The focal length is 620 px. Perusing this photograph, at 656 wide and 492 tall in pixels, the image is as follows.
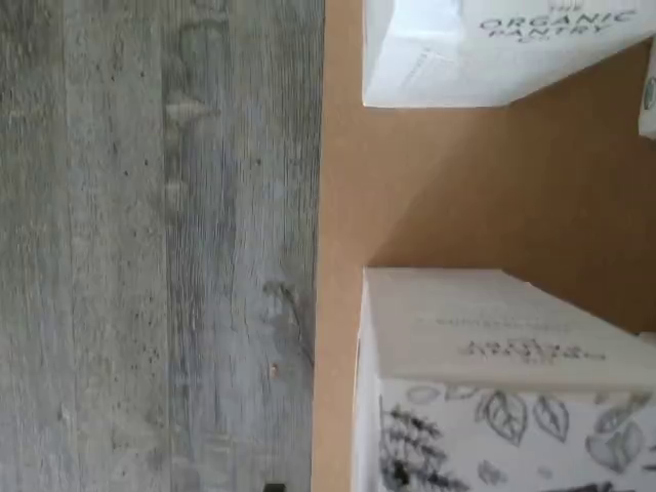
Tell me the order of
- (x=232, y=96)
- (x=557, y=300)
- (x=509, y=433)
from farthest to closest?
(x=232, y=96) > (x=557, y=300) > (x=509, y=433)

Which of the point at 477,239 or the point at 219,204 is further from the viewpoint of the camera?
the point at 219,204

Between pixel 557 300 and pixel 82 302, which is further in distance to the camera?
pixel 82 302

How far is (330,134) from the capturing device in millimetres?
290

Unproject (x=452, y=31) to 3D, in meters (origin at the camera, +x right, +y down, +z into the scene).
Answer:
(0.025, -0.048, 0.132)

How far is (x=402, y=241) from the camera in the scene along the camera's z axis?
0.294 m

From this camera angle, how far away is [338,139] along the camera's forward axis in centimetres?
29.0

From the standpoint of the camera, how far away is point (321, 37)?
35.2 centimetres

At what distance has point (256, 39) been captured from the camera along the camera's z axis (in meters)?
0.351

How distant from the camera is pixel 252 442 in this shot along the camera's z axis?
1.245ft

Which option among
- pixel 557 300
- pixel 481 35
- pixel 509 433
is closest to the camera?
pixel 509 433

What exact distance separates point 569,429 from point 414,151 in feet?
0.644

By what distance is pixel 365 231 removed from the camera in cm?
29.4

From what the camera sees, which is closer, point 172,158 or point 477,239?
point 477,239

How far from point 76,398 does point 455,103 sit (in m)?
0.278

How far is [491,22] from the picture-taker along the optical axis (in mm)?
124

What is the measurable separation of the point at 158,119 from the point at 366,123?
13.5cm

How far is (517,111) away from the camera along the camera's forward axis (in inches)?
11.18

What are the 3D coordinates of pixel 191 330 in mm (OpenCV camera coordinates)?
(-87, 44, 370)

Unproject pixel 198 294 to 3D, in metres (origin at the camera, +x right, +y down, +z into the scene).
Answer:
(-0.083, 0.022, 0.368)

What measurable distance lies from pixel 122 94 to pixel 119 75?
11mm

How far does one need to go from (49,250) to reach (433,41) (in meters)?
0.293
